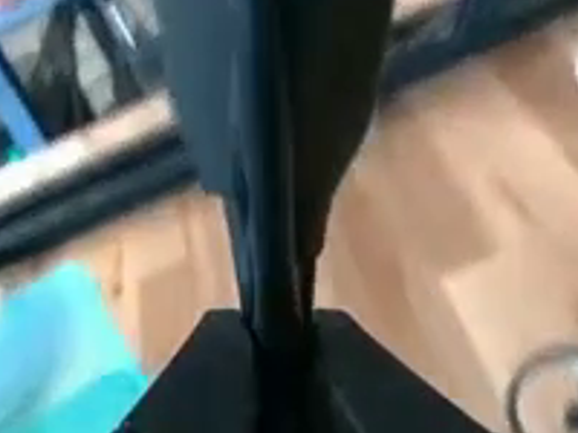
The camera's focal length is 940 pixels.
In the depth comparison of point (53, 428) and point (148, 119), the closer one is point (53, 428).
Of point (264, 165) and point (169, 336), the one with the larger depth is point (169, 336).
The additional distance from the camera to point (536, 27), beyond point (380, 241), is 0.128m.
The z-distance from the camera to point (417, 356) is 0.439m.
